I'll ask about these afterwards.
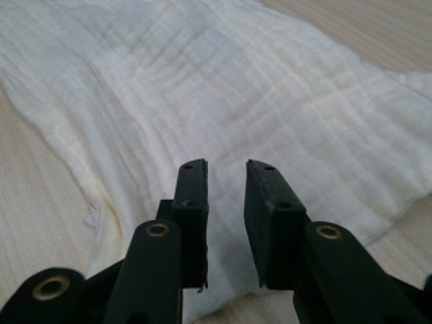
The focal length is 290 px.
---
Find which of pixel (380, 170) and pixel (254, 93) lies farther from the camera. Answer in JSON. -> {"value": "pixel (254, 93)"}
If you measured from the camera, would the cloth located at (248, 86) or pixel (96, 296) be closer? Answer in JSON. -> {"value": "pixel (96, 296)"}
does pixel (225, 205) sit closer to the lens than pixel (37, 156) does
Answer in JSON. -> {"value": true}
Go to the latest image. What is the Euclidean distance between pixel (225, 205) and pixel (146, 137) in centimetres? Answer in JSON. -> {"value_cm": 6.0}
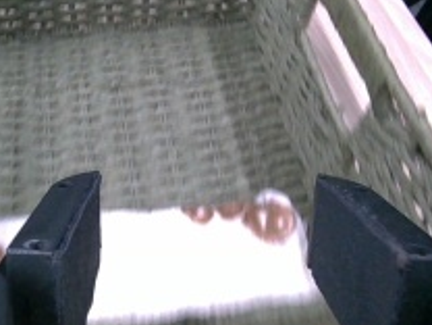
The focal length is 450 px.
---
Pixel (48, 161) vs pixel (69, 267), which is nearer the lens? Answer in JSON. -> {"value": "pixel (69, 267)"}
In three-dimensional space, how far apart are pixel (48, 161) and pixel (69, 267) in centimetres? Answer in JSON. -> {"value_cm": 23.2}
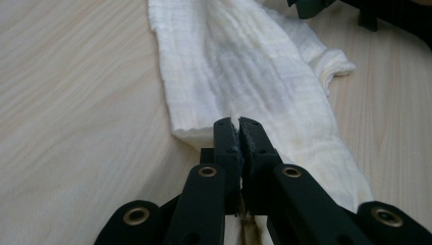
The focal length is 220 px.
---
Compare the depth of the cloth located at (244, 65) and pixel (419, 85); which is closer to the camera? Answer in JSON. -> {"value": "cloth located at (244, 65)"}
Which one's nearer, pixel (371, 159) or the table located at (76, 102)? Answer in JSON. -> {"value": "table located at (76, 102)"}
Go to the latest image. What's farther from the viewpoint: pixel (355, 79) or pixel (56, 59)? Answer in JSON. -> {"value": "pixel (355, 79)"}
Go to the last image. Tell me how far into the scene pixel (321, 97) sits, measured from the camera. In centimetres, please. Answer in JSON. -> {"value_cm": 13.2}
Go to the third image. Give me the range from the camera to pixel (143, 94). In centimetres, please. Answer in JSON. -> {"value_cm": 15.0}
